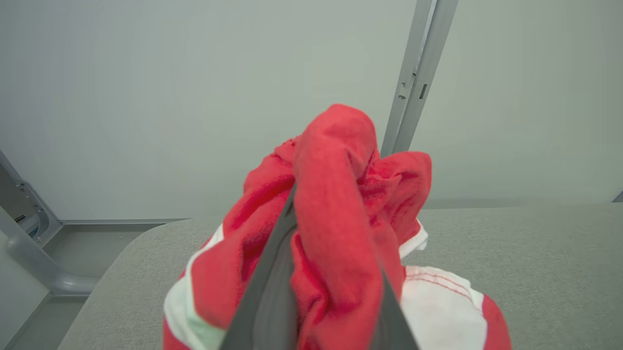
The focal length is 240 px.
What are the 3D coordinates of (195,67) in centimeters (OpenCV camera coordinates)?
(-23.6, -20.4, 47.3)

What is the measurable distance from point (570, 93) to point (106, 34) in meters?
1.04

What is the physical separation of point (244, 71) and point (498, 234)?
0.55m

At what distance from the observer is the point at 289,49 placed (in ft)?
1.53

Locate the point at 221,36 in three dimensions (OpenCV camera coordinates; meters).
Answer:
(-0.173, -0.252, 0.445)

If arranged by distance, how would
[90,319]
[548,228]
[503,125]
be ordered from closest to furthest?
[90,319]
[548,228]
[503,125]

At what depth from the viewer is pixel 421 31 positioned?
1.536 feet

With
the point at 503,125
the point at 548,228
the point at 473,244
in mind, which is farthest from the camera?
the point at 503,125

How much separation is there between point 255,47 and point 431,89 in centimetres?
39.6

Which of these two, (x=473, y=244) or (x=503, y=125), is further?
(x=503, y=125)

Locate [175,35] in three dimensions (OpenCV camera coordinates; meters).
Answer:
(-0.258, -0.252, 0.437)

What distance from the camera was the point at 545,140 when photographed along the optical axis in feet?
2.08

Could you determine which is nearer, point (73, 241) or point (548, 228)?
point (548, 228)

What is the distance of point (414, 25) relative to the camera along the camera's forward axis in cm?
45.9

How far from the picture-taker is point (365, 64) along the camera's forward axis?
49.5 centimetres

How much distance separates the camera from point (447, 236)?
36.8cm

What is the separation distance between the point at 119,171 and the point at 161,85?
281 millimetres

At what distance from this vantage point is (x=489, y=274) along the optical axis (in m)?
0.31

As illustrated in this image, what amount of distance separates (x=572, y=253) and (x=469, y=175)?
35.9 cm

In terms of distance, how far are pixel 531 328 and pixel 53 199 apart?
1052mm

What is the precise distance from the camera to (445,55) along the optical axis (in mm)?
496

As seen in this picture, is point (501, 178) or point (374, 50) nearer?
point (374, 50)

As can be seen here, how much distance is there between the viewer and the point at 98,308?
25.0 cm
